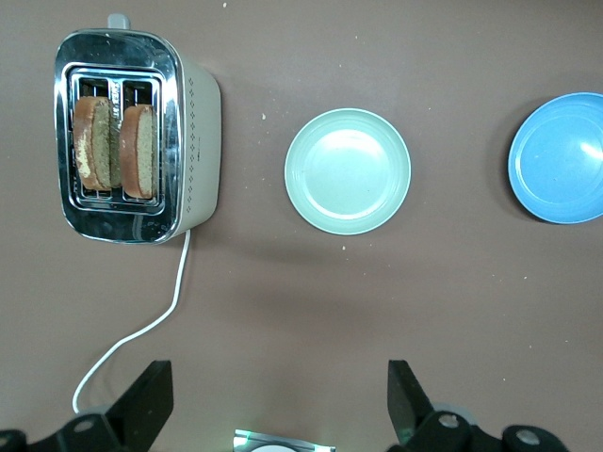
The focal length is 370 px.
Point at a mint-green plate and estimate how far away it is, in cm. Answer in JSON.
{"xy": [349, 160], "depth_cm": 58.9}
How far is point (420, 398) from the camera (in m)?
0.117
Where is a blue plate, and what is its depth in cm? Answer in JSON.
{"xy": [556, 157], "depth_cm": 56.9}
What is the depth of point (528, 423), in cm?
66.8
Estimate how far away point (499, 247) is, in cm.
60.9
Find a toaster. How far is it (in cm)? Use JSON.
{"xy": [128, 66], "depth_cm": 41.0}
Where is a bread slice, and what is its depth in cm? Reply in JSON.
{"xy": [137, 136], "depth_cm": 38.8}
